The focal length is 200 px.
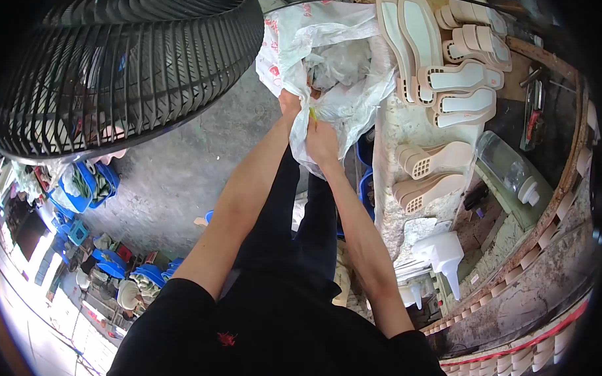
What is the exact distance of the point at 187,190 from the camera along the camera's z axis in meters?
1.479

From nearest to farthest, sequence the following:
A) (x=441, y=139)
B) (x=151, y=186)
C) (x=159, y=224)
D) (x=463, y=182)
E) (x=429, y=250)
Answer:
(x=441, y=139) → (x=463, y=182) → (x=429, y=250) → (x=151, y=186) → (x=159, y=224)

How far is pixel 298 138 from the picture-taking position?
42.2 cm

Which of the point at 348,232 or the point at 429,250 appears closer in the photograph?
the point at 348,232

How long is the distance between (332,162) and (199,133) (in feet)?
3.747

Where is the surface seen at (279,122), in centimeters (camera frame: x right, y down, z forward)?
(-4.7, -14.2, 42.2)

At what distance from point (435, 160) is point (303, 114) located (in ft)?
1.061

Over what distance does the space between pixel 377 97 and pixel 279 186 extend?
1.322 ft

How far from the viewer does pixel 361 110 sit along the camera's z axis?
41.9 centimetres

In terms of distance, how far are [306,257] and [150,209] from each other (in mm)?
2043

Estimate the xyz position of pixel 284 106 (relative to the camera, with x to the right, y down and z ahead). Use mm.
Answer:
(-40, -197, 467)

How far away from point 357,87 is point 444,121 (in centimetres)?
24.2

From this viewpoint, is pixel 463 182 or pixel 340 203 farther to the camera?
pixel 463 182

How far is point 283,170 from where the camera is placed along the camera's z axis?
67.2 cm

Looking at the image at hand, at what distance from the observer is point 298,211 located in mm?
1333

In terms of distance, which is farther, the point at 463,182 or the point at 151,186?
the point at 151,186

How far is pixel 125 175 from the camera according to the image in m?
1.442

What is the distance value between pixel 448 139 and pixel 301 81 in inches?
15.78

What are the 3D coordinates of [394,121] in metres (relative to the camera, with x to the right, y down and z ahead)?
(0.214, -0.153, 0.412)

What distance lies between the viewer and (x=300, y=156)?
1.479 ft

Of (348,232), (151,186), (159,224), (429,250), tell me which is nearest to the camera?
(348,232)

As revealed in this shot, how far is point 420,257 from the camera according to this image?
68.7 cm

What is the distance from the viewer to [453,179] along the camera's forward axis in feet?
1.585
